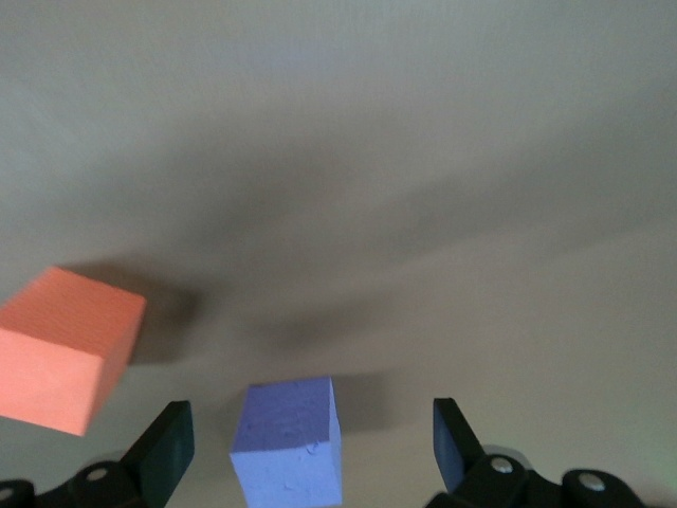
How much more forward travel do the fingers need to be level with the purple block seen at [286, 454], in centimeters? 7.6 centimeters
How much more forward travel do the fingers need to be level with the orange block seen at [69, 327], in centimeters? 6.4 centimeters
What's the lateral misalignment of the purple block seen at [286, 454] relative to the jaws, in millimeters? left 22 millimeters
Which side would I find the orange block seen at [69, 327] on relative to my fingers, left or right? left
